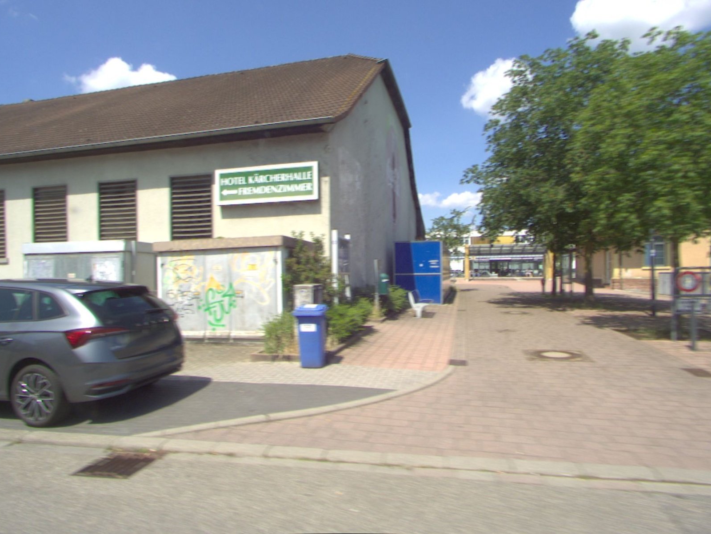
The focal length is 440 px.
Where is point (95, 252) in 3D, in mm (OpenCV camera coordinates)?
(-5956, -329, 9823)

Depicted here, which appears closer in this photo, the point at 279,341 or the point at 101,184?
the point at 279,341

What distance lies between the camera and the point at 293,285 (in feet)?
28.9

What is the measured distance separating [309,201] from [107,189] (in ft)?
20.4

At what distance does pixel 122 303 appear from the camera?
15.8 feet

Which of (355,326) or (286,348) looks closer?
(286,348)

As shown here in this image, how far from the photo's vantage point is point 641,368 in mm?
6834

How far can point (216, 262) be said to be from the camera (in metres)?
9.12

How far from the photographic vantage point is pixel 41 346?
4296 millimetres

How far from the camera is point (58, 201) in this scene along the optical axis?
13.1 metres

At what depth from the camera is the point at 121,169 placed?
1234cm

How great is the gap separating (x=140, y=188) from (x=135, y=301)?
8.39 meters

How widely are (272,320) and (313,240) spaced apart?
1.83 meters

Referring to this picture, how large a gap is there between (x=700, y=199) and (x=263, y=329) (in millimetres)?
9182

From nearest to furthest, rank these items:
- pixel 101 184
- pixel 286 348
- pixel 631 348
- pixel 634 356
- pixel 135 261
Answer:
pixel 286 348 < pixel 634 356 < pixel 631 348 < pixel 135 261 < pixel 101 184

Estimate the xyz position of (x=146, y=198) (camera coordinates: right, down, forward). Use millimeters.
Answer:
(-5875, -1848, 12148)

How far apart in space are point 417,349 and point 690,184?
5.86m

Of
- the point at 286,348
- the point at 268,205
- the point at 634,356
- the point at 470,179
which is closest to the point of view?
the point at 286,348

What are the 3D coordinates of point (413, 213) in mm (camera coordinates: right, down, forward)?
(3837, -3402, 29272)

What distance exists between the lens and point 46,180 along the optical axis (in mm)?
12981

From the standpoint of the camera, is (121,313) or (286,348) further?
(286,348)

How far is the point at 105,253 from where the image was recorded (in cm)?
981

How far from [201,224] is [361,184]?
527 centimetres
